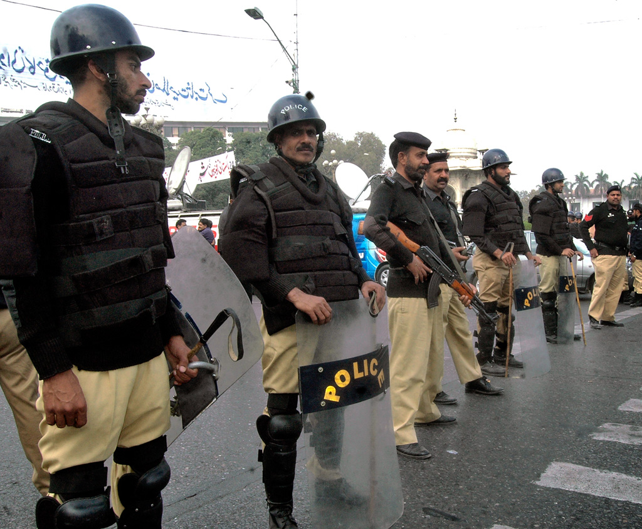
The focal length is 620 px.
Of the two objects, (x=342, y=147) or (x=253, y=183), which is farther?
(x=342, y=147)

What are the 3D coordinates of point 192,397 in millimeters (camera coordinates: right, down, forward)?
(-458, 473, 2217)

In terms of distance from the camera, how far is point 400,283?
4020 millimetres

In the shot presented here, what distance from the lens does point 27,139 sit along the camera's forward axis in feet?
5.57

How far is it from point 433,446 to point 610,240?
5972 millimetres

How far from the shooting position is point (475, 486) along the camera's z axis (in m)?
3.22

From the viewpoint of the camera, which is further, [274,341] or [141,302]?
[274,341]

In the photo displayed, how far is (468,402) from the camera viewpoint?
15.9 feet

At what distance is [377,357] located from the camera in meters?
2.63

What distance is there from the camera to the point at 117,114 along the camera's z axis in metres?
1.92

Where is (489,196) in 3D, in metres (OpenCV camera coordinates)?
(1.62, -0.66, 6.00)

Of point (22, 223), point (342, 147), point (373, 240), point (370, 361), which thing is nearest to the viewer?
point (22, 223)

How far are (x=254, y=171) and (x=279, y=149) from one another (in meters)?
0.27

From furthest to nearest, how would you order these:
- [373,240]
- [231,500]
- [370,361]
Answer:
[373,240] → [231,500] → [370,361]

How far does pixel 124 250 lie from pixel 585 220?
832 centimetres

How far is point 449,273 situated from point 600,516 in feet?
5.88

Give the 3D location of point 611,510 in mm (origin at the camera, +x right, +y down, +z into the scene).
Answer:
(1344, 1140, 2885)

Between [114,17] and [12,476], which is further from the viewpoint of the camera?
[12,476]

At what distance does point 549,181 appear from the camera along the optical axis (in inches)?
301

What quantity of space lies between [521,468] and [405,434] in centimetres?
66

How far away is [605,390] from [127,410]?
438 cm

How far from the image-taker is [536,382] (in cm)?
547

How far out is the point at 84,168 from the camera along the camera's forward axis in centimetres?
179
